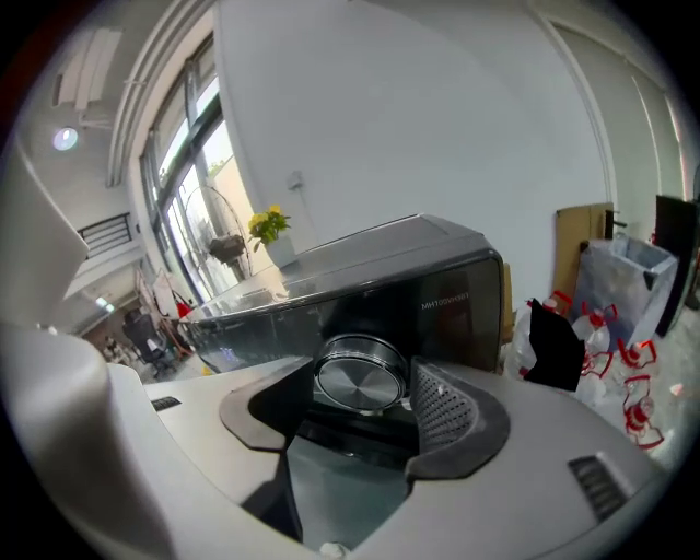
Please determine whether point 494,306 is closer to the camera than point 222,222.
yes
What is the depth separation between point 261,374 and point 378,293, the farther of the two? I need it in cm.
2.8cm farther.
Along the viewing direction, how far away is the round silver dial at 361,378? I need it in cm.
I'd estimate 9.3cm.
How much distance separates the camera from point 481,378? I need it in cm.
I'd estimate 5.7cm.
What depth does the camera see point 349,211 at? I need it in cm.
It's roughly 82.2cm from the lens.
